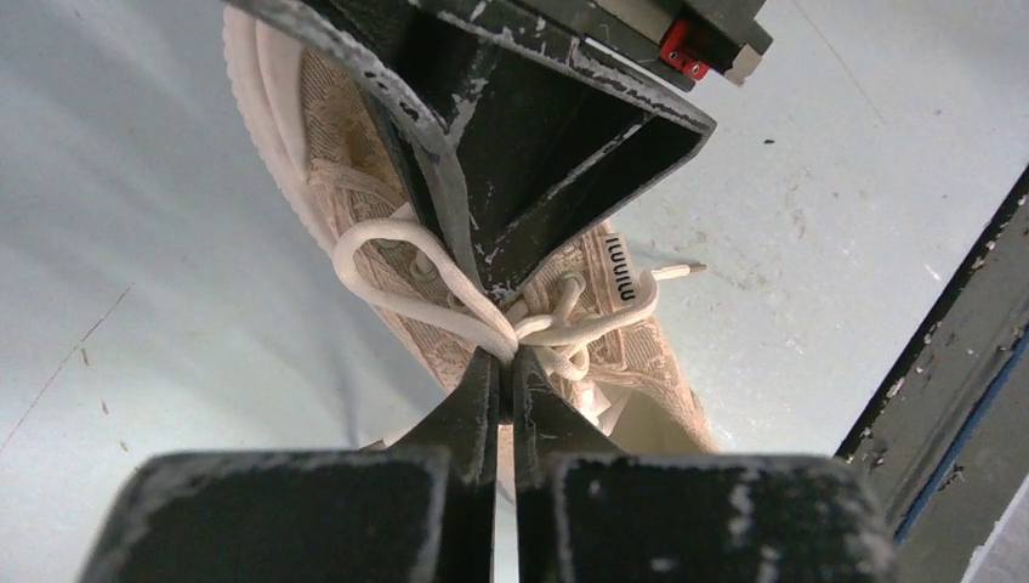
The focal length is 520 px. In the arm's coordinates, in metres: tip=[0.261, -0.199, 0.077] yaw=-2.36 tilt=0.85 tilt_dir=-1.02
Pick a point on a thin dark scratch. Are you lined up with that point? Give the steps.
Thin dark scratch: pixel (834, 47)
Going straight down, the gripper lands at: (468, 324)
Offset right in the image ≈ 0.185 m
Offset up in the image ≈ 0.132 m
Image right, in the arm's axes = (cos(yaw), sin(yaw)) = (cos(-2.36), sin(-2.36)) = (-0.710, -0.704)
Image up, in the arm's axes = (-sin(yaw), cos(yaw)) = (0.704, -0.710)
Move = offset right × image right + offset up × image up = 0.185 × (-0.710, -0.704) + 0.132 × (0.704, -0.710) = (-0.038, -0.224) m
Target = tip + move = (0.261, -0.199) + (-0.038, -0.224) = (0.223, -0.423) m
Length of the move = √((-0.038)² + (-0.224)²) = 0.227 m
Lined up (within 0.02 m)? 0.227 ≥ 0.02, so no
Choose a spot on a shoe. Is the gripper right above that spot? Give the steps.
Shoe: pixel (580, 312)
Going straight down, the gripper lands at: (468, 324)
Offset right in the image ≈ 0.025 m
Offset up in the image ≈ 0.011 m
Image right, in the arm's axes = (cos(yaw), sin(yaw)) = (cos(-2.36), sin(-2.36)) = (-0.710, -0.704)
Image up, in the arm's axes = (-sin(yaw), cos(yaw)) = (0.704, -0.710)
Move = offset right × image right + offset up × image up = 0.025 × (-0.710, -0.704) + 0.011 × (0.704, -0.710) = (-0.010, -0.025) m
Target = tip + move = (0.261, -0.199) + (-0.010, -0.025) = (0.251, -0.224) m
Length of the move = √((-0.010)² + (-0.025)²) = 0.027 m
Lined up (within 0.02 m)? 0.027 ≥ 0.02, so no
